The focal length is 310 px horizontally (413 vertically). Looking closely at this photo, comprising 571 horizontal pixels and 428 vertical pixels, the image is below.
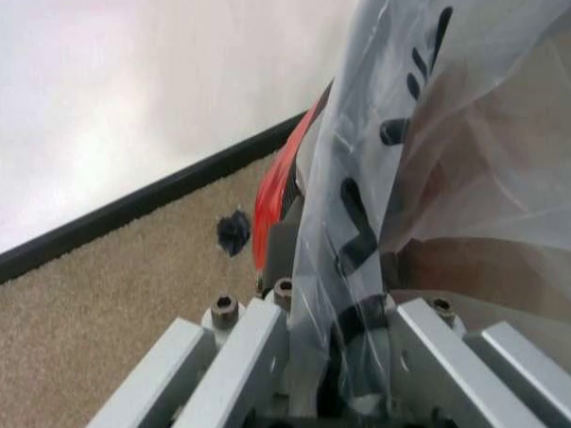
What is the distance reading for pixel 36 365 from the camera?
44.6 centimetres

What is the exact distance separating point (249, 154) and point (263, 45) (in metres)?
0.18

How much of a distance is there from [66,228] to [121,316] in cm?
13.5

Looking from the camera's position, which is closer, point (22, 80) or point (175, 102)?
point (22, 80)

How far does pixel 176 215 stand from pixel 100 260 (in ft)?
0.43

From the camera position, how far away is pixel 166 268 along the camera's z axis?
1.666 feet

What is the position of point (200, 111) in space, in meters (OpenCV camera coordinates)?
(-0.124, -0.113, 0.445)

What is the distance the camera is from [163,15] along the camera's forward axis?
0.33 meters

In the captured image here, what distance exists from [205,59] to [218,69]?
24 mm

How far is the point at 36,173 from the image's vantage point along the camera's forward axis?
0.38 metres

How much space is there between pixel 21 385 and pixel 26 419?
4.0 cm

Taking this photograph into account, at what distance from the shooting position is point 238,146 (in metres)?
0.54

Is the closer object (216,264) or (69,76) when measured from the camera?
(69,76)

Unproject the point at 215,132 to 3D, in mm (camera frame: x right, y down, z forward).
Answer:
(-113, -98, 490)

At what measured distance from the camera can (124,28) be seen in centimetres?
31.8

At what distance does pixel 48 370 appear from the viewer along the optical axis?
1.458 feet

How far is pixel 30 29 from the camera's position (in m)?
0.28

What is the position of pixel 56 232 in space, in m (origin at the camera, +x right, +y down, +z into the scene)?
(-0.357, 0.022, 0.469)

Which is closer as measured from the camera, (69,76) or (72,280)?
(69,76)

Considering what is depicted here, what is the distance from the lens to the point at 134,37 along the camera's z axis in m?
0.33

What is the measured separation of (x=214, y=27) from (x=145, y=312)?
337mm
